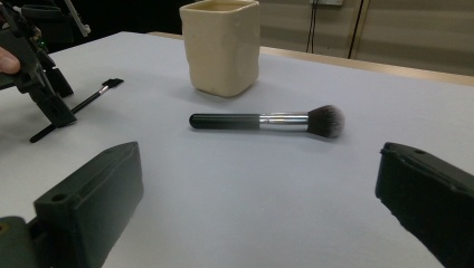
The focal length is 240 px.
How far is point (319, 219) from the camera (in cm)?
17.7
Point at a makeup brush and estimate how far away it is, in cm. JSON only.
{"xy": [323, 120], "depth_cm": 24.4}
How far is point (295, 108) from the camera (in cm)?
29.9
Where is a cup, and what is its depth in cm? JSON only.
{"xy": [221, 21], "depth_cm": 26.3}
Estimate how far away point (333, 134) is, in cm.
24.6
